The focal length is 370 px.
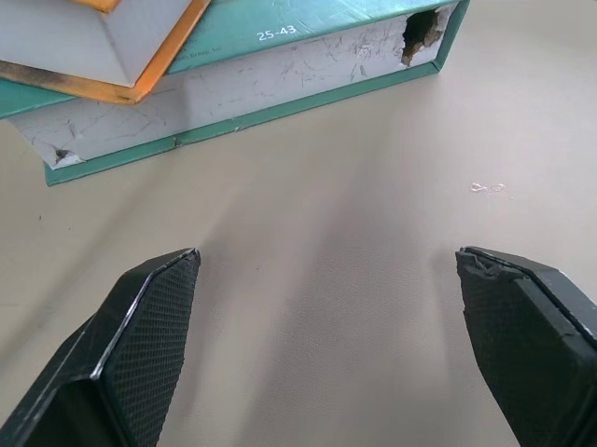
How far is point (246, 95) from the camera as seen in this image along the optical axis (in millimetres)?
134

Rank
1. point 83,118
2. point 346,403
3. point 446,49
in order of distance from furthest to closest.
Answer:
point 446,49
point 83,118
point 346,403

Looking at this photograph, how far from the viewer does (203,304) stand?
0.106 metres

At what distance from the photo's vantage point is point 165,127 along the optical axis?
0.434 ft

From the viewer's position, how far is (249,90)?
0.133 m

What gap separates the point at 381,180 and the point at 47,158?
0.113 metres

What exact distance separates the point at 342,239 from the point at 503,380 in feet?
0.177

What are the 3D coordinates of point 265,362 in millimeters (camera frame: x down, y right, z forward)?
(36, -7, 96)

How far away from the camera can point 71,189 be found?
124mm

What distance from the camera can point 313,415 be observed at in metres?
0.090

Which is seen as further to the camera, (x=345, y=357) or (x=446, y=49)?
(x=446, y=49)

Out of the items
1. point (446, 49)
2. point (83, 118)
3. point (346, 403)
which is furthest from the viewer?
point (446, 49)

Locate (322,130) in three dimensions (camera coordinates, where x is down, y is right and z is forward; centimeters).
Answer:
(-3.3, 1.0, 13.3)

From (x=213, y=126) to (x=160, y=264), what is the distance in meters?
0.071

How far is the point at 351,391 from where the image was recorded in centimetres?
9.2

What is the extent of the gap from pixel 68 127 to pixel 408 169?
11.2 cm

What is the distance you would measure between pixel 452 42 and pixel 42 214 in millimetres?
162

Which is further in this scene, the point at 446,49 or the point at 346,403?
the point at 446,49

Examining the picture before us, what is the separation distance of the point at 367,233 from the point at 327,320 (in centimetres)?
3.0

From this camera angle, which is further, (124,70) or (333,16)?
(333,16)

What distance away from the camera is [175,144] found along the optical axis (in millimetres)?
132

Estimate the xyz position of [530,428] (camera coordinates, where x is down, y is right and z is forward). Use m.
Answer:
(0.038, 0.043, 0.067)

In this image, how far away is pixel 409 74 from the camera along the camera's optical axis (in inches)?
5.90
